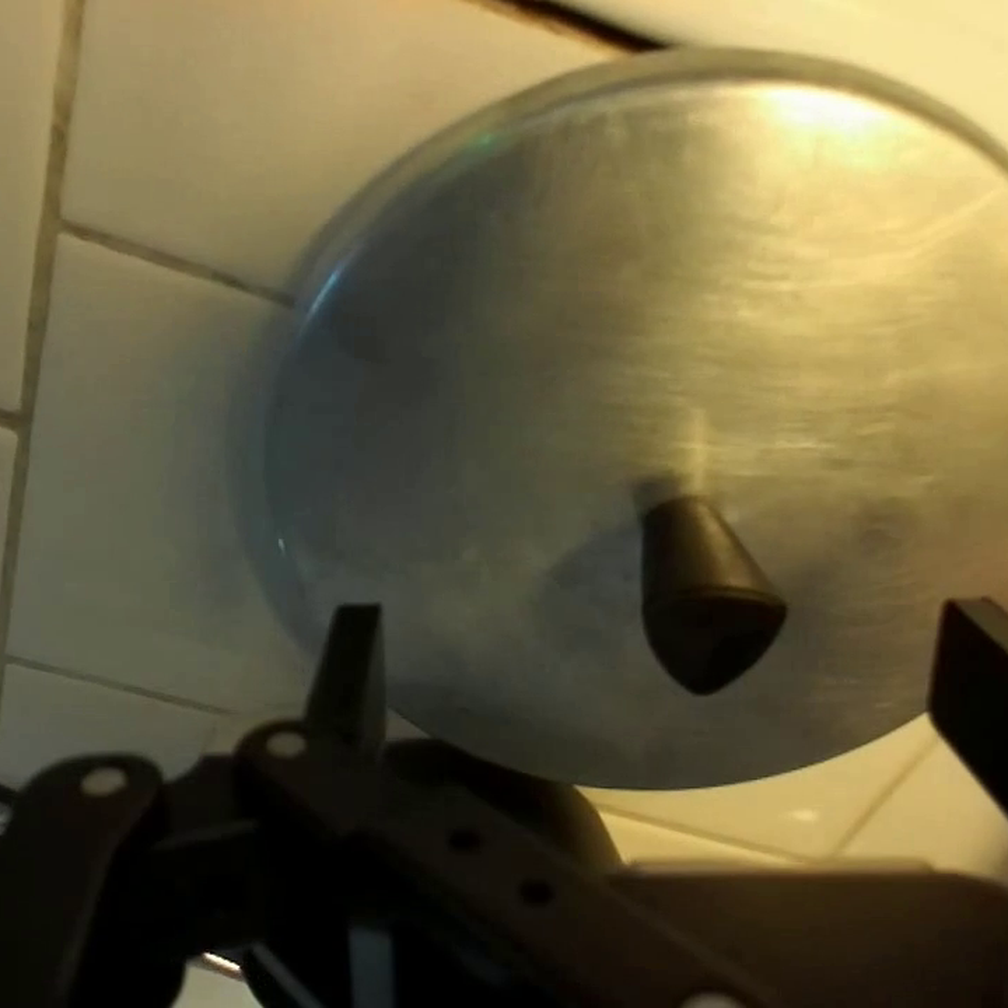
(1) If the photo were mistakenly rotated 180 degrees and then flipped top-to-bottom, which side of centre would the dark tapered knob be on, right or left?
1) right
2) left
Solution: 2)
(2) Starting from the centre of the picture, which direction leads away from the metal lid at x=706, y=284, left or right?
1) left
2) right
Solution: 1)
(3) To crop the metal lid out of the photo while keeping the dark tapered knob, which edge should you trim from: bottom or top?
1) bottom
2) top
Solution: 2)
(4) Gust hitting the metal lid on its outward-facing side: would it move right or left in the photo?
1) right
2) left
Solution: 2)
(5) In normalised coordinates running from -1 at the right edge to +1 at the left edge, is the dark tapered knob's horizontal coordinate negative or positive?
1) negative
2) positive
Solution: 1)
